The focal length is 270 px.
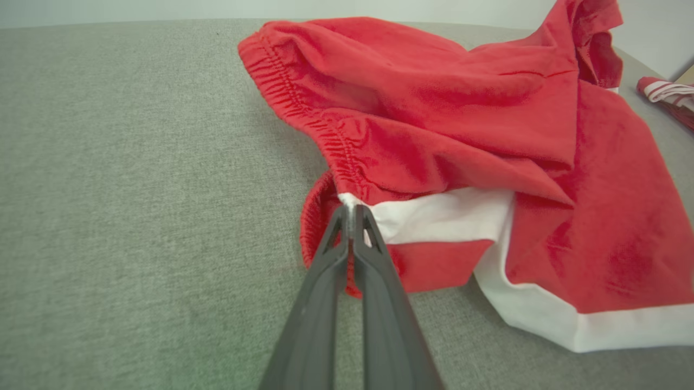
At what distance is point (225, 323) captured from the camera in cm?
10.1

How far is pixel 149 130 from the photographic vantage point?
14.8 centimetres

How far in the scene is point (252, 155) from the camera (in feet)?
0.481

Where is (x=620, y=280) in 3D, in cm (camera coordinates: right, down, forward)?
(13.2, 4.5, 12.1)

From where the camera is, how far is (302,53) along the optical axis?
0.410 ft

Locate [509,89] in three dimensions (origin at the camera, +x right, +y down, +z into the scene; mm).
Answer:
(86, -51, 136)

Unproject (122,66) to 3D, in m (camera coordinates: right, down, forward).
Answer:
(-0.159, -0.086, 0.183)

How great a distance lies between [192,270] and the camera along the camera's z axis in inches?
4.30

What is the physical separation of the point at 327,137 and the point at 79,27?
0.899 ft

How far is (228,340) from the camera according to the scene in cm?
9.8

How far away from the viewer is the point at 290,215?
12.9 centimetres

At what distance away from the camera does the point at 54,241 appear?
107 millimetres

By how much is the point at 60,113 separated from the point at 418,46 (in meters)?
0.220

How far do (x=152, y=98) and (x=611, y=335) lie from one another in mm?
274

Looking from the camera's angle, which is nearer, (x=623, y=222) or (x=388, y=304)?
(x=388, y=304)

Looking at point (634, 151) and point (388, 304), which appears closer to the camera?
point (388, 304)

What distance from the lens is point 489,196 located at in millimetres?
124

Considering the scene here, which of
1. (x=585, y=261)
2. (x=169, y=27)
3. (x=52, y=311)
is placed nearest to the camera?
(x=52, y=311)

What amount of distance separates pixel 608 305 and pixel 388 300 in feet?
0.412

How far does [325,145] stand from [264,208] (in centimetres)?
4.3

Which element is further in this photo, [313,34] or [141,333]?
[313,34]

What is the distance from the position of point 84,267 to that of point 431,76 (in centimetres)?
17.2

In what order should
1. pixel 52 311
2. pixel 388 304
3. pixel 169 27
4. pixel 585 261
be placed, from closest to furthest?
pixel 388 304
pixel 52 311
pixel 585 261
pixel 169 27
